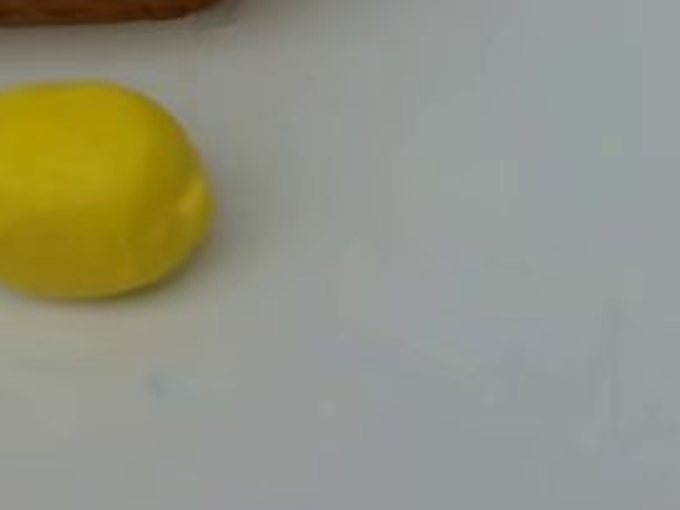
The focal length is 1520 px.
Along the camera's viewing axis, the spot at pixel [163, 432] is 0.443 m out.
From where the picture was taken, the spot at pixel [248, 41] is about 0.537 m away.
The photo places the spot at pixel [453, 92] at a depth of 0.514 m.
The spot at pixel [340, 190] lies at a distance from the spot at pixel [453, 92] of about 0.056 m.
Measured from the camera, the spot at pixel [276, 152] is 0.504 m away.
The distance between the lens and the spot at pixel [44, 326] is 0.468 m.
The depth of the spot at pixel [340, 190] is 0.492 m.
